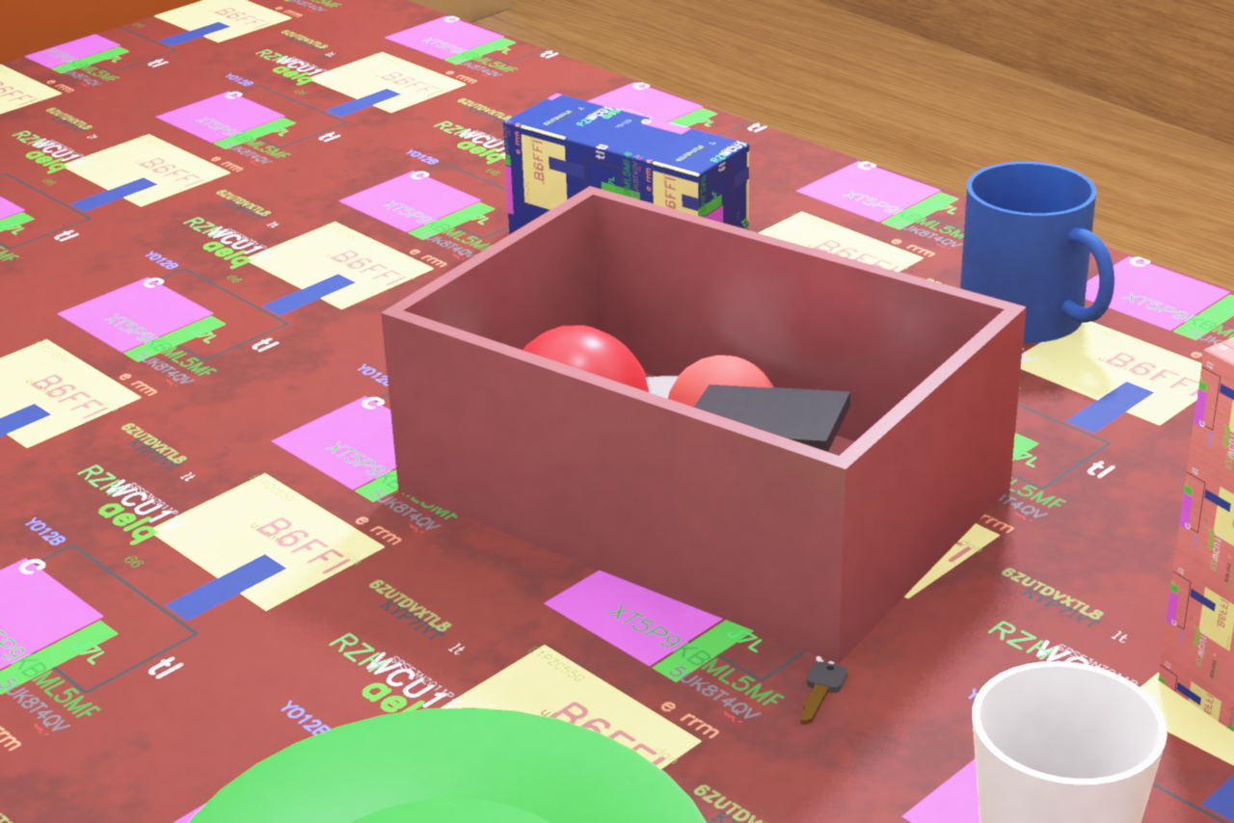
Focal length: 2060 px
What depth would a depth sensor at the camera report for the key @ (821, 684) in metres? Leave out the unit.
1.0
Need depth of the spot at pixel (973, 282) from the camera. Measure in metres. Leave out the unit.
1.4
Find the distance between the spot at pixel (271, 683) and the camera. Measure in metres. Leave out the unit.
1.1
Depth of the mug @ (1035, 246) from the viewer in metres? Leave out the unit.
1.3
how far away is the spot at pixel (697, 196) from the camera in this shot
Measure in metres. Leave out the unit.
1.4
